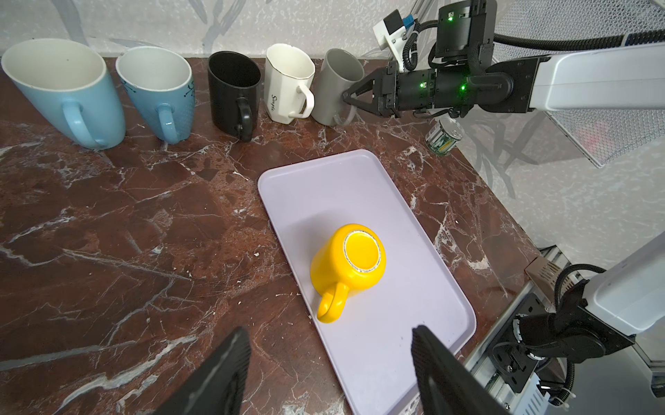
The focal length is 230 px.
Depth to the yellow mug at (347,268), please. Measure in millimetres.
approximately 276 millimetres

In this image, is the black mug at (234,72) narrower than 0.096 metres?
yes

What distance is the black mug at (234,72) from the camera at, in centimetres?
approximately 39.9 centimetres

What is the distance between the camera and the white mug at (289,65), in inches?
approximately 17.1 inches

